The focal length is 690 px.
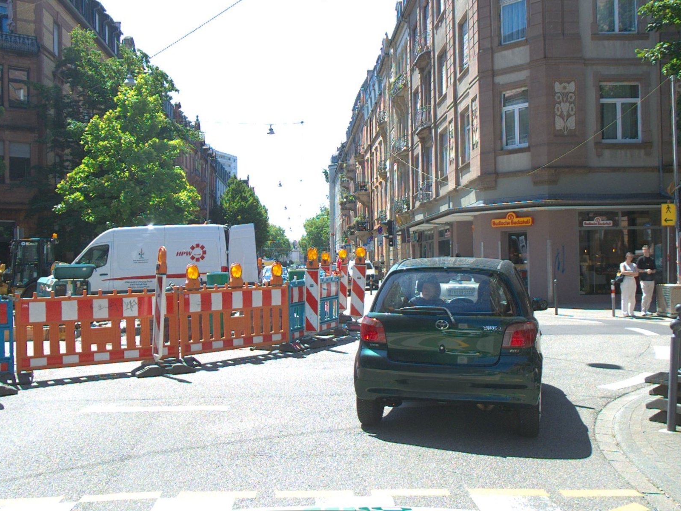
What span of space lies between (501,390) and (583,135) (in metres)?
19.7

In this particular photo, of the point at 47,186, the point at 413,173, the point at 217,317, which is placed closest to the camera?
the point at 217,317

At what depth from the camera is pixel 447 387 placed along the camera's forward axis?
5579 millimetres

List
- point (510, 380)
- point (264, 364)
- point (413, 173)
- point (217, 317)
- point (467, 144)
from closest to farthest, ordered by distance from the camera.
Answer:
1. point (510, 380)
2. point (264, 364)
3. point (217, 317)
4. point (467, 144)
5. point (413, 173)

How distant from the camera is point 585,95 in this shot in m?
23.6

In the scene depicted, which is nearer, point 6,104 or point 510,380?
point 510,380

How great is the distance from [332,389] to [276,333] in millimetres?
3564

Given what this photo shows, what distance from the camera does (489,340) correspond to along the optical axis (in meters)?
5.56

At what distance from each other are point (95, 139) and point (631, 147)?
20490 millimetres

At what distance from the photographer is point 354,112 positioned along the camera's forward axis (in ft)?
255

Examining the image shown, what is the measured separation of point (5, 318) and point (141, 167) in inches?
814

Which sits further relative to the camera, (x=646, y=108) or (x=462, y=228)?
(x=462, y=228)

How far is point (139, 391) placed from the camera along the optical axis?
785cm

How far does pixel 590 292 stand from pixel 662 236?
3044 millimetres

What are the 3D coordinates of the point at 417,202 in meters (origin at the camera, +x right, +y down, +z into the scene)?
(4.39, -2.84, 39.19)

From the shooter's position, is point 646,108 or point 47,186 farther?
point 47,186

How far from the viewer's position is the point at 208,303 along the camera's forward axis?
10445 mm

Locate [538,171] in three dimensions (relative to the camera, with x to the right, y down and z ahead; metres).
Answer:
(6.71, -2.70, 23.46)

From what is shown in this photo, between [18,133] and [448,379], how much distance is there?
33605mm

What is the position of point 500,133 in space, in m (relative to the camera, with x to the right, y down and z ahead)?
(5.70, -4.17, 24.69)

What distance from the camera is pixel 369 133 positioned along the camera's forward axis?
62876mm

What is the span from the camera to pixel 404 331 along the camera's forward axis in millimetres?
5722

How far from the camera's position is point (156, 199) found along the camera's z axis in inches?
1221
